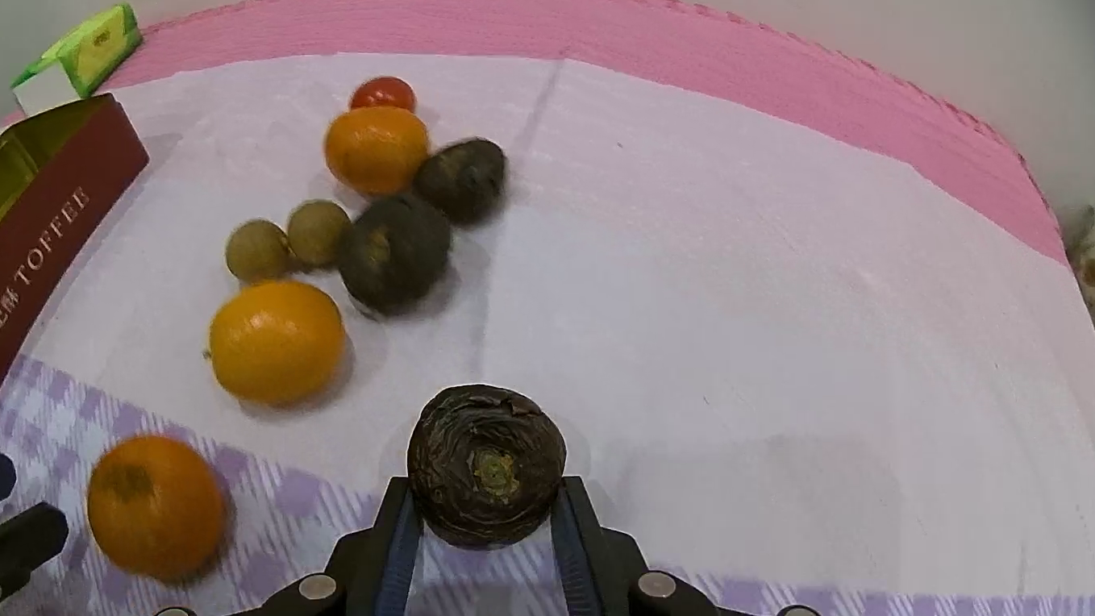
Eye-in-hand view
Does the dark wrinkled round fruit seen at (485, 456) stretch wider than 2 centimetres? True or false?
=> true
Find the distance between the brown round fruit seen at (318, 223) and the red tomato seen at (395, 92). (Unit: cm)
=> 8 centimetres
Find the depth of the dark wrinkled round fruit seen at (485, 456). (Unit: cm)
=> 11 centimetres
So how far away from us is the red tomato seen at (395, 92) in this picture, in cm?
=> 19 centimetres
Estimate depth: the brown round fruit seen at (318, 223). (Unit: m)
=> 0.16 metres
